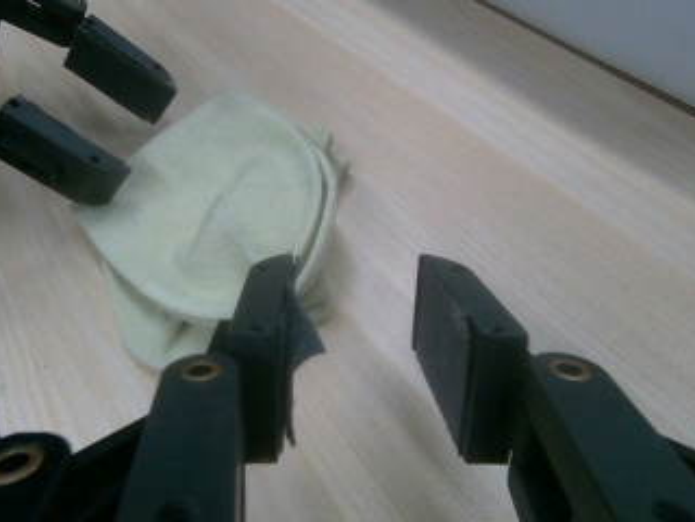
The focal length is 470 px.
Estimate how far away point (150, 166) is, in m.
0.178
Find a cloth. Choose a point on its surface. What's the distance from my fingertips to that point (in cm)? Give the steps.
Where the fingertips would meet: pixel (349, 288), depth ~ 11.2 cm
Cloth: pixel (224, 201), depth ~ 15.9 cm
Forward = object depth - fingertip depth = 15.9 - 11.2 = 4.7 cm
Right of the fingertips ~ -3.8 cm
Down from the fingertips ~ -2.7 cm
Total distance = sqrt(forward**2 + right**2 + down**2) = sqrt(4.7**2 + (-3.8)**2 + (-2.7)**2) = 6.6 cm
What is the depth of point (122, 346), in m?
0.157
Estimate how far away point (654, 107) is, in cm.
16.8
